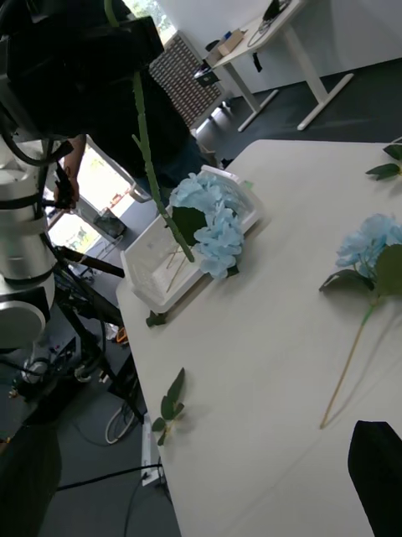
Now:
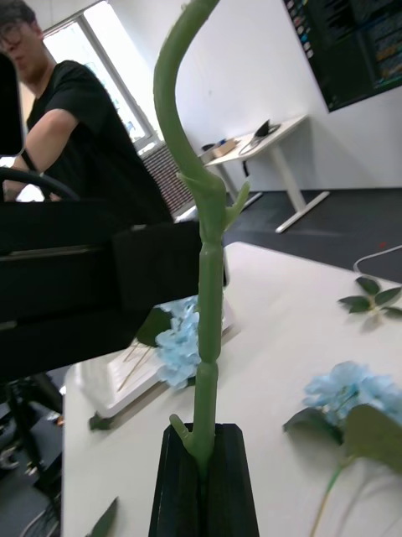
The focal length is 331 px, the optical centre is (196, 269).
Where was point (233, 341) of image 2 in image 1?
[264, 232]
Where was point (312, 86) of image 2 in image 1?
out of view
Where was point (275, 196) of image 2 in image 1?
[293, 91]
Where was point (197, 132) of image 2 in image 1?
[197, 31]
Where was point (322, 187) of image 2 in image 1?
[344, 69]
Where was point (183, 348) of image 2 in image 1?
[220, 240]
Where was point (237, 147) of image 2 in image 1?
[245, 38]
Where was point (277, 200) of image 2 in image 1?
[296, 95]
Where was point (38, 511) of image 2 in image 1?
[116, 408]
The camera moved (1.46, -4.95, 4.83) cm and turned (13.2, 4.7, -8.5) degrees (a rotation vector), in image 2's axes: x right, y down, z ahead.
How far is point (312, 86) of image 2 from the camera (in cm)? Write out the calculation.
Match in image 1: out of view, so can't triangulate
Estimated depth ≈ 232.3 cm
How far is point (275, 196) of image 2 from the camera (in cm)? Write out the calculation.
Match in image 1: (293, 91)
Lens distortion: small
With the camera's turn undone = (293, 91) rotated by (-13.2, -4.7, 8.5) degrees = (275, 194)
Disparity in y = 194 − 196 = -2 px, too small to triangulate
Estimated depth ≈ 356.0 cm
